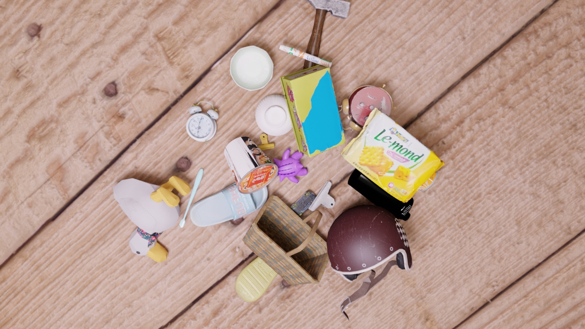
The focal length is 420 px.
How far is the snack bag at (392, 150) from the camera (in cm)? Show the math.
Edge pixels: (360, 130), (425, 182)
Real size across the line of sight ~ 22.0 cm
Apparent size = sqrt((425 - 360)**2 + (182 - 130)**2) = 83 px
Depth = focal length * real size / apparent size = 420 * 22.0 / 83 = 111.3 cm
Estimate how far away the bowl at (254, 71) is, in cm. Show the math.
Edge pixels: (252, 45), (252, 90)
Real size across the line of sight ~ 12.4 cm
Apparent size = 90 - 45 = 45 px
Depth = focal length * real size / apparent size = 420 * 12.4 / 45 = 115.7 cm
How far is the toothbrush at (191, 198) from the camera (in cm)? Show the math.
Edge pixels: (202, 168), (181, 228)
Real size across the line of sight ~ 18.4 cm
Apparent size = sqrt((202 - 181)**2 + (228 - 168)**2) = 64 px
Depth = focal length * real size / apparent size = 420 * 18.4 / 64 = 120.7 cm
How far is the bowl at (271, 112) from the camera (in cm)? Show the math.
Edge pixels: (273, 94), (273, 136)
Real size across the line of sight ~ 11.6 cm
Apparent size = 136 - 94 = 42 px
Depth = focal length * real size / apparent size = 420 * 11.6 / 42 = 116.0 cm
